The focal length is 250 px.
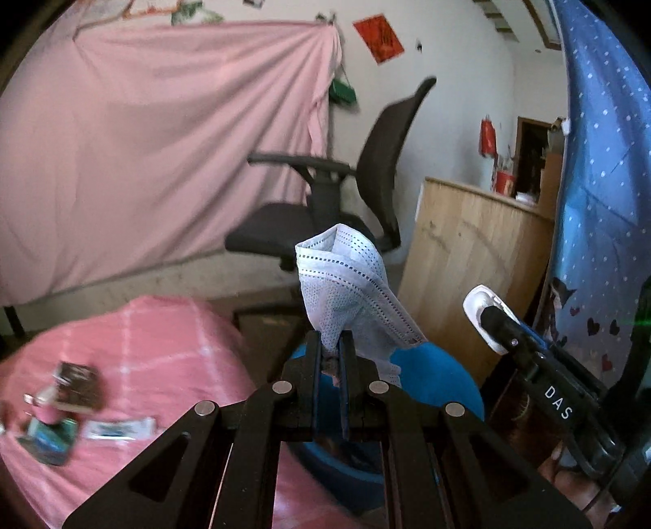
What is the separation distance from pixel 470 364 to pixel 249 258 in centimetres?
103.7

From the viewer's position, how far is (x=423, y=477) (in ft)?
0.129

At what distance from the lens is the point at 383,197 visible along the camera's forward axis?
54.9cm

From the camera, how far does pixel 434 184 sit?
592mm

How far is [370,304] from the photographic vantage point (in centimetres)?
10.8

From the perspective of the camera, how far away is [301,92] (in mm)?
880

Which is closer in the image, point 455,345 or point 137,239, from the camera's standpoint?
point 455,345

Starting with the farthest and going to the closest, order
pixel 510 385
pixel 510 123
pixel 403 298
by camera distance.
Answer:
pixel 510 123 > pixel 403 298 > pixel 510 385

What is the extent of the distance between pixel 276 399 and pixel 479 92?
2.756 metres

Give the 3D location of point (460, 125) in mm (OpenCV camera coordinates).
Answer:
(1112, -1235, 1587)

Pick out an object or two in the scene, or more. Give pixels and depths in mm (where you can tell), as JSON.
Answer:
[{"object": "pink checked tablecloth", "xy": [163, 346], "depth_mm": 232}, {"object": "crumpled pale blue face mask", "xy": [346, 281], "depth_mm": 105}, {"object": "blue bin", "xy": [440, 374], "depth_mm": 332}, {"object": "wooden board", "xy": [476, 261], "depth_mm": 531}, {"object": "blue dotted cloth", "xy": [602, 163]}, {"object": "black office chair", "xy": [326, 204], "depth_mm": 494}]

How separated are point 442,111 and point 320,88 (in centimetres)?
112.4

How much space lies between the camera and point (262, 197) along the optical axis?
102.4cm

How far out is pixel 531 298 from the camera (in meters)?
0.424

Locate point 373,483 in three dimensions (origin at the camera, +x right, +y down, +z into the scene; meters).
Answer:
(0.042, 0.187, 0.162)

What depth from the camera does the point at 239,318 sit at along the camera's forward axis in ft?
3.443

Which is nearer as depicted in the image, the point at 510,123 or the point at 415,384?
the point at 415,384

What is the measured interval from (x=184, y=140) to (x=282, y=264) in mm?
641
